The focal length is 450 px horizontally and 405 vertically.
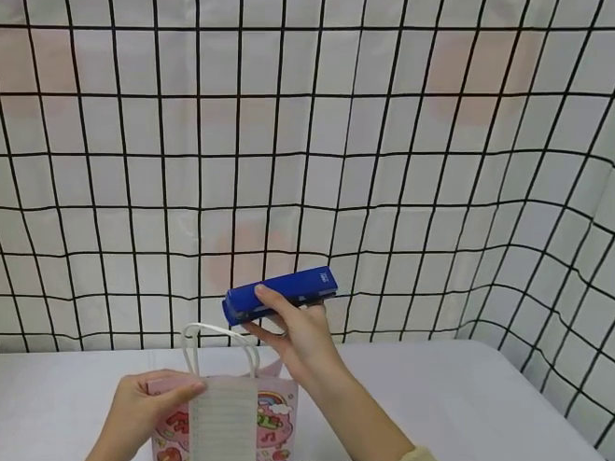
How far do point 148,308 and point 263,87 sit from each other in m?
0.41

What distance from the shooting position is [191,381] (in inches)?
16.29

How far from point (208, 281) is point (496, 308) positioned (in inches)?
20.19

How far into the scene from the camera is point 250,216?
67.5cm

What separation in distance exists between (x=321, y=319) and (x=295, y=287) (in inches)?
2.20

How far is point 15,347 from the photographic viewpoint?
673 mm

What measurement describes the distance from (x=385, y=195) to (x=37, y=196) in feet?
1.65

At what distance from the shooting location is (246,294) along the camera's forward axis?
47.8 centimetres

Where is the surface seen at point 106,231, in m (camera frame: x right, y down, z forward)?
(-0.299, 0.000, 0.636)

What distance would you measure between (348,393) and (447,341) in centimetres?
51.9

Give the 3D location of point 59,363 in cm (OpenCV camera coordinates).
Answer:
(-38.8, 23.5, 64.3)

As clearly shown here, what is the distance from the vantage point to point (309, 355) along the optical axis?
40.4cm

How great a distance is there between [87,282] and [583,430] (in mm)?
779

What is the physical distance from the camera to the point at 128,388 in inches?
15.41

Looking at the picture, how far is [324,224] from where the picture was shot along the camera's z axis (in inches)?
27.58

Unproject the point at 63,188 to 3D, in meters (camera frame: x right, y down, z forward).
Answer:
(-0.342, -0.069, 0.589)

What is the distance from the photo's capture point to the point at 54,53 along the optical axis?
52.3 cm

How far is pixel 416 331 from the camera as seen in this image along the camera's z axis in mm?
841
